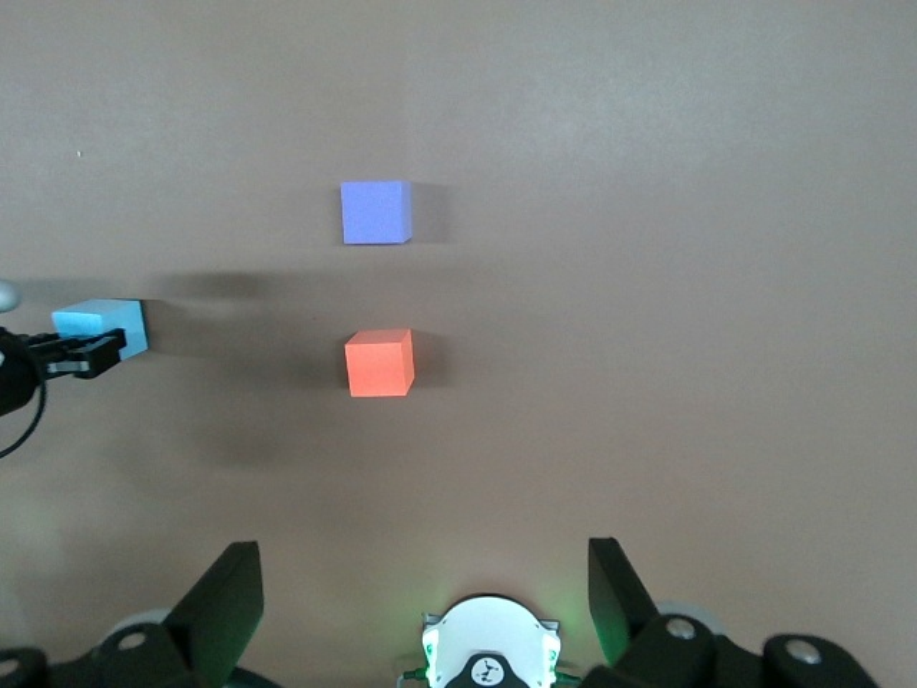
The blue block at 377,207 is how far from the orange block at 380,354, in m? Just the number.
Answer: 0.153
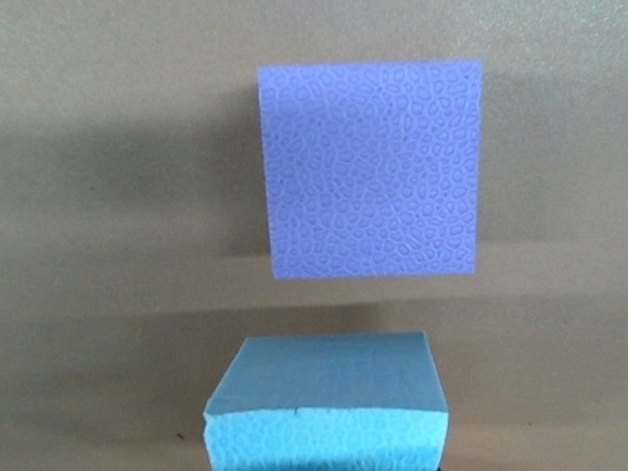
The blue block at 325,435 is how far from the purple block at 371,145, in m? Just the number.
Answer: 0.077
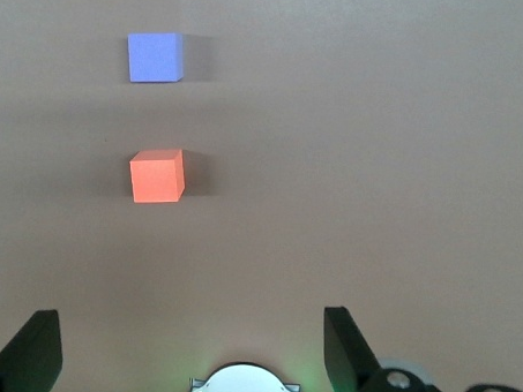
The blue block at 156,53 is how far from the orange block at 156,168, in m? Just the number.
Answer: 0.152
